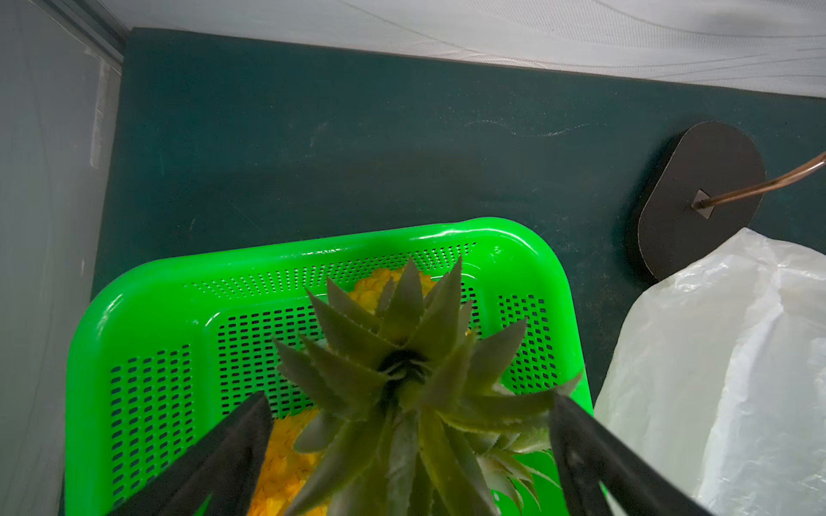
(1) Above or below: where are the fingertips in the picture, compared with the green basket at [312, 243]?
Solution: below
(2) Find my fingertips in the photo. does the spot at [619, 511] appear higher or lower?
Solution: lower
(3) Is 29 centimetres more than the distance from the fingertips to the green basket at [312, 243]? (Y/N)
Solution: Y
